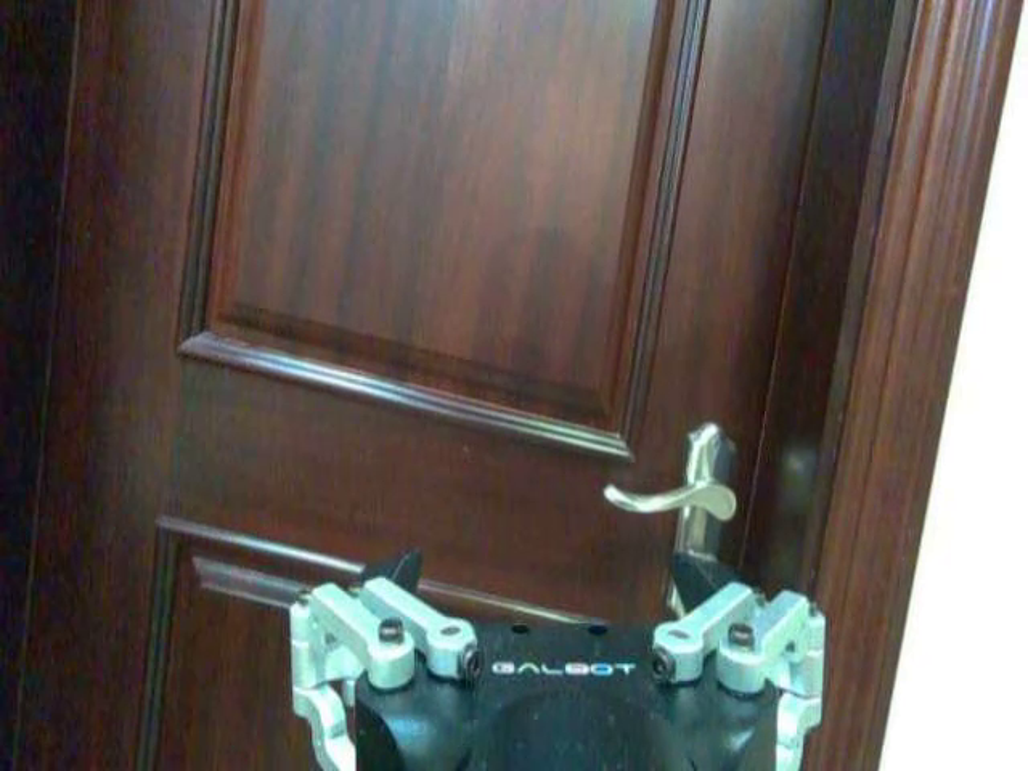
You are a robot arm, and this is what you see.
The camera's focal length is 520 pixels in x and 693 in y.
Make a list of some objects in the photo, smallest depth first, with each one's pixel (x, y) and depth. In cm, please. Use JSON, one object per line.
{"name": "silver door handle", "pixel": [710, 497], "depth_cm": 45.3}
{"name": "brown wooden door", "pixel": [346, 285], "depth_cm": 48.6}

